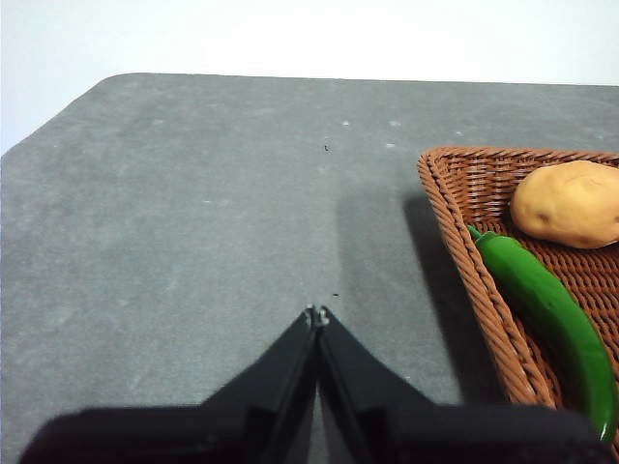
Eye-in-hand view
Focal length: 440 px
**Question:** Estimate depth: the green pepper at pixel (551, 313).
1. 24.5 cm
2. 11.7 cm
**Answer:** 1

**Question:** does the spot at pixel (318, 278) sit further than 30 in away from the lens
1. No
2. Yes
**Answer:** 1

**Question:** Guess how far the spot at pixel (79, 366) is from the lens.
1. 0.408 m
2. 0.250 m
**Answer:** 2

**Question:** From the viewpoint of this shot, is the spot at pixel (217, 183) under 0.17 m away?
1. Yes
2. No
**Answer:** 2

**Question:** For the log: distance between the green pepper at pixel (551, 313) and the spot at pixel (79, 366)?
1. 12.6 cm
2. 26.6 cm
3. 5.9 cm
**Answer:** 2

